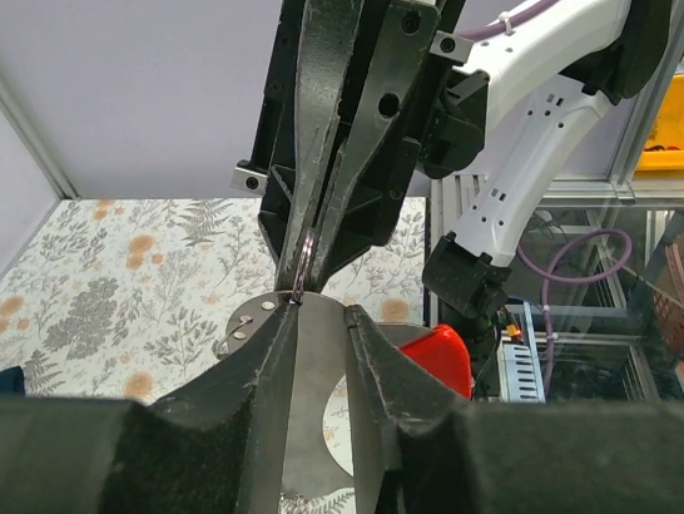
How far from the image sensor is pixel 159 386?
0.626 metres

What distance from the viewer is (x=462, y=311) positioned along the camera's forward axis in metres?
0.530

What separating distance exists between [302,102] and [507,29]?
0.266m

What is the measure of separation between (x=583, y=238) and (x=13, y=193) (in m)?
0.968

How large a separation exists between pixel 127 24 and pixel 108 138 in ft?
0.766

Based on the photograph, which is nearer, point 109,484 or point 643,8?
point 109,484

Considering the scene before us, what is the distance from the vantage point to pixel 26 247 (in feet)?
2.799

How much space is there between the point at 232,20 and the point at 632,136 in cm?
61.6

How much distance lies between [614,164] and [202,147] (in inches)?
27.22

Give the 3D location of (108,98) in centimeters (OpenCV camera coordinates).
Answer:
(-40.0, -27.1, 81.3)

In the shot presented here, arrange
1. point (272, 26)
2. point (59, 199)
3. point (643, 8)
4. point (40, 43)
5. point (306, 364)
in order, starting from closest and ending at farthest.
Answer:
point (306, 364) < point (643, 8) < point (272, 26) < point (40, 43) < point (59, 199)

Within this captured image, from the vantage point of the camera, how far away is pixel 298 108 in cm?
17.2

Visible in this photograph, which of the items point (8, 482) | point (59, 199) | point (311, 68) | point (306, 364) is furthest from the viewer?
point (59, 199)

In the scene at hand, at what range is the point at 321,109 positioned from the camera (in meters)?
0.173

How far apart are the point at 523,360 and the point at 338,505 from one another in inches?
10.89

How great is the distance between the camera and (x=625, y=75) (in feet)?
1.439

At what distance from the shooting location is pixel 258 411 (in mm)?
74

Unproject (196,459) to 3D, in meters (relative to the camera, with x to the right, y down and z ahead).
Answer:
(-0.015, 0.020, 0.048)

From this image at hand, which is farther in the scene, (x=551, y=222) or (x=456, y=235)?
(x=551, y=222)

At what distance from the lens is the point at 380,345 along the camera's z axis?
0.358ft

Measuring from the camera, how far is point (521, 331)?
2.080 ft

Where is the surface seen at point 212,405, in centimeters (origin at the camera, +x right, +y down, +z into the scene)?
(-2.0, 2.3, 7.5)

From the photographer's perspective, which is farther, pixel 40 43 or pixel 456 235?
pixel 40 43
